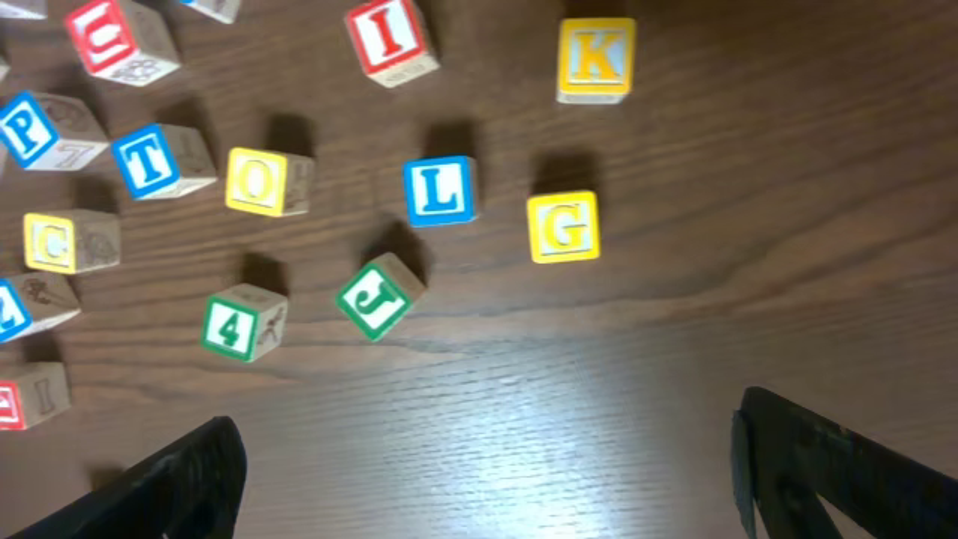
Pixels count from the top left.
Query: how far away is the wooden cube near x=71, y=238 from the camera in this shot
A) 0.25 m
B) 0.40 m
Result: A) 0.25 m
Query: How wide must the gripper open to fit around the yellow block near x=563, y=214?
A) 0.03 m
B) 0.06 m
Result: A) 0.03 m
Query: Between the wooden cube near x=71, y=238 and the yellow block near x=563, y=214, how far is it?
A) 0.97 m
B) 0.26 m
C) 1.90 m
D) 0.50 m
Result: B) 0.26 m
